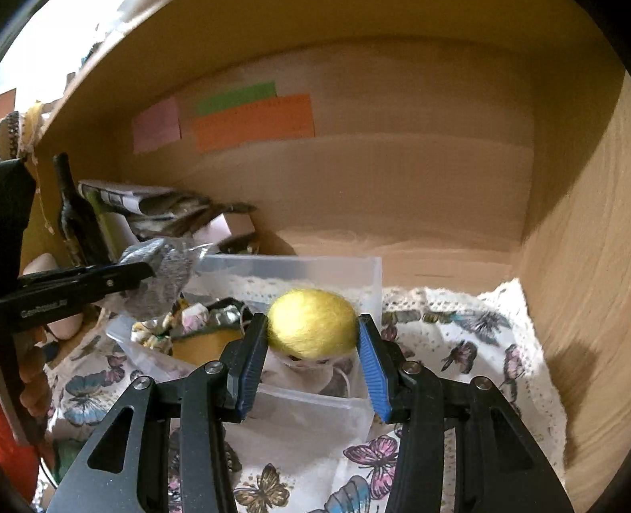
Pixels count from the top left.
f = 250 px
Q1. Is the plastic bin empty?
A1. No, it has things in it

Q2. The surface at <338, 73> or the surface at <395, 197>, farther from camera?
A2. surface at <395, 197>

Q3. distance from camera to the surface at <475, 365> in millimetres? Roughly is fine. Just the number.
A3. 191

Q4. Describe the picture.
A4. A black gripper holds a fuzzy yellow ball over a clear plastic bin on a butterfly-print cloth, with a dark bottle, papers and sticky notes in a wooden space behind.

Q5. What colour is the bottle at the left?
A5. Dark, nearly black

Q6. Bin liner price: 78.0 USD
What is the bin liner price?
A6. The bin liner price is 78.0 USD.

Q7. From where this photo was taken, how far away is the surface at <229, 367> in millimetres? Roughly is fine. Just the number.
A7. 76

Q8. Looking at this photo, is the yellow felt ball near <313, 322> or the surface at <261, 434> farther from where the picture was taken?
A8. surface at <261, 434>

